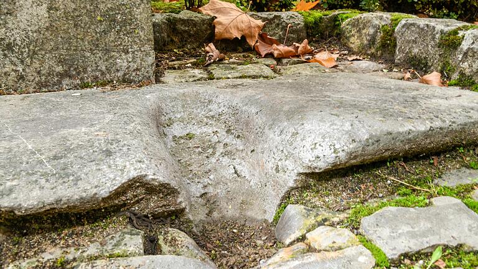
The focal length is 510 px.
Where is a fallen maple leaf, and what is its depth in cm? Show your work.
Pixel: (324, 59)
Edge pixels: (309, 60), (336, 62)
Size in pixels = sqrt((336 - 309)^2 + (62 - 60)^2) = 27 px
Real size ≈ 7.7 cm
Distance = focal length * real size / size in pixels = 510 * 7.7 / 27 = 145.4 cm
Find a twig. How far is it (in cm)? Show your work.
Pixel: (403, 182)
Edge pixels: (375, 172), (432, 192)
Size in pixels = sqrt((432 - 375)^2 + (192 - 172)^2) = 60 px
Real size ≈ 10.2 cm
Distance = focal length * real size / size in pixels = 510 * 10.2 / 60 = 86.7 cm
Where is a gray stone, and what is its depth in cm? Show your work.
Pixel: (432, 47)
Edge pixels: (396, 36), (476, 56)
Size in pixels = sqrt((476 - 396)^2 + (56 - 36)^2) = 82 px
Real size ≈ 21.4 cm
Distance = focal length * real size / size in pixels = 510 * 21.4 / 82 = 133.1 cm
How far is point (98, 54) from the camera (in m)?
1.160
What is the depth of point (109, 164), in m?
0.774
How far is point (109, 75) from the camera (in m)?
1.184
